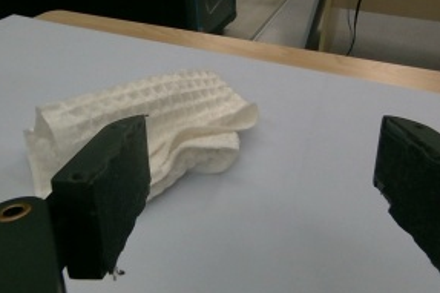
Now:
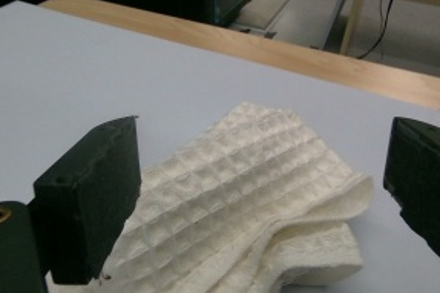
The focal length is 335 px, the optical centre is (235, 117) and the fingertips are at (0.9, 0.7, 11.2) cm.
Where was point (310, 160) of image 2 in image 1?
[218, 98]
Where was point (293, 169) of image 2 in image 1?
[203, 103]
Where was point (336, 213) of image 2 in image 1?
[229, 127]
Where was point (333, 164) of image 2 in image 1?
[235, 101]
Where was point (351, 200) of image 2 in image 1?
[241, 119]
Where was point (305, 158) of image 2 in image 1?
[214, 97]
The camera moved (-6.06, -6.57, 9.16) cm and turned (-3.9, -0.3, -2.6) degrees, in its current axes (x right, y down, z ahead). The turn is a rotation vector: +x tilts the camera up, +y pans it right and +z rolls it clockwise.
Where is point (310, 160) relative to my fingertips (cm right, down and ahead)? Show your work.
Same point in image 1: (218, 98)
Lens distortion: small
Without the rotation = (218, 98) rotated by (3.9, 0.3, 2.6) degrees = (221, 74)
Disparity in x = 221 - 310 = -89 px
Pixels from centre = 221 - 235 = -14 px
Depth = (focal length * move right - pixels from centre * move ahead) / disparity = (335 * (-6.06) - (-14) * 9.16) / (-89) = (-2030.1 - (-128.24)) / (-89) = -1901.86 / (-89) = 21.4 cm
Right of the camera = (x - centre x) * depth / focal length = (310 - 235) * 21.4 / 335 = 4.8 cm
Down from the camera = (y - centre y) * depth / focal length = (160 - 117) * 21.4 / 335 = 2.7 cm
Offset = (right, down, depth) - fingertips = (4.8, 2.7, 21.4) - (0.9, 0.7, 11.2) = (3.9, 2.0, 10.2) cm
Would the fingertips close on that exact spot? no
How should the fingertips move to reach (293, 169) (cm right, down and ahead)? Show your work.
Same point in image 1: (203, 103)
Lens distortion: small
Without the rotation = (203, 103) rotated by (3.9, 0.3, 2.6) degrees = (206, 79)
Disparity in y = 79 - 169 = -90 px
Pixels from centre = 79 - 117 = -38 px
Depth = (focal length * move down - pixels from centre * move ahead) / disparity = (335 * (-6.57) - (-38) * 9.16) / (-90) = (-2200.95 - (-348.08)) / (-90) = -1852.87 / (-90) = 20.6 cm
Right of the camera = (x - centre x) * depth / focal length = (293 - 235) * 20.6 / 335 = 3.6 cm
Down from the camera = (y - centre y) * depth / focal length = (169 - 117) * 20.6 / 335 = 3.2 cm
Offset = (right, down, depth) - fingertips = (3.6, 3.2, 20.6) - (0.9, 0.7, 11.2) = (2.7, 2.5, 9.4) cm
Would the fingertips close on that exact spot? no
